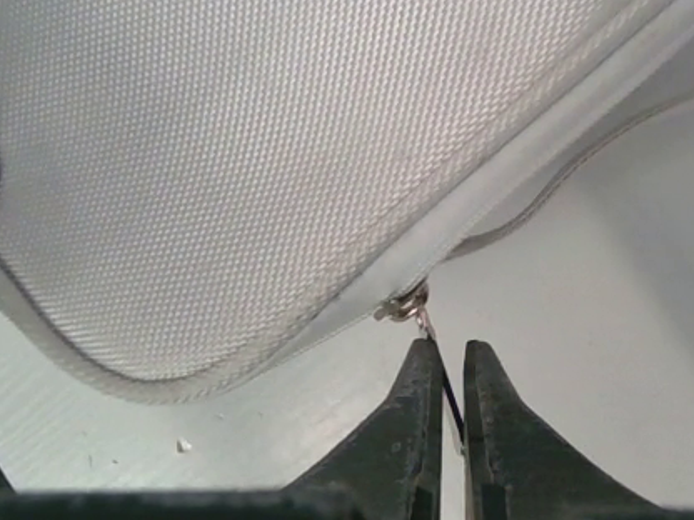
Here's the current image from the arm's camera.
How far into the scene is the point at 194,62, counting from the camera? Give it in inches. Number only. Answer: 6.2
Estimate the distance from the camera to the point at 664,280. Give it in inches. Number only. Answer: 8.0
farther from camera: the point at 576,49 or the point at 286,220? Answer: point at 286,220
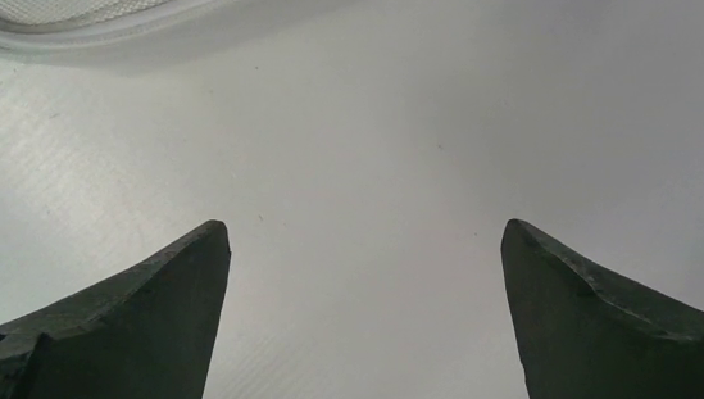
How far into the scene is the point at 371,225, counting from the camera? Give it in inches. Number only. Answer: 11.0
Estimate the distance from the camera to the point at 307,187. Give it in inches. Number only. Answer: 10.8
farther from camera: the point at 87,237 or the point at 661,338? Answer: point at 87,237
